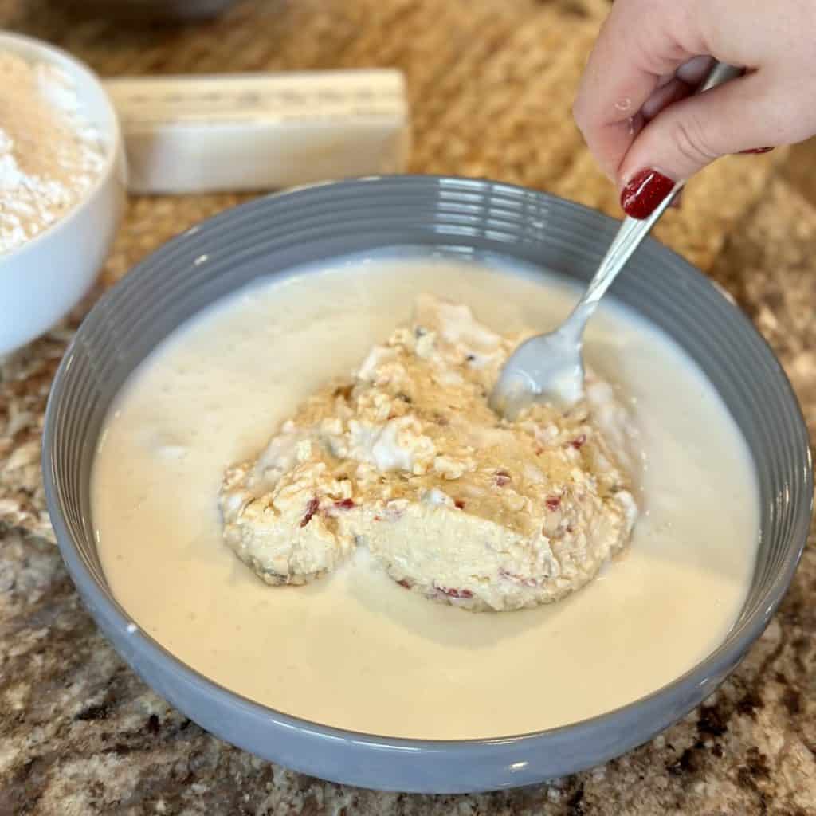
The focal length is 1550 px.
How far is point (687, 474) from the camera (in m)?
0.46
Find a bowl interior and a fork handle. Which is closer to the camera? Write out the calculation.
Bowl interior: pixel (454, 234), depth ≈ 51.4 cm
Fork handle: pixel (641, 226), depth ≈ 44.5 cm
Depths: 44.5 < 51.4
Closer: fork handle
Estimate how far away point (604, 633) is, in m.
0.42
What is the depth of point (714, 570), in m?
0.43
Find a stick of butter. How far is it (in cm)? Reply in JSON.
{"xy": [261, 130], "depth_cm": 55.6}
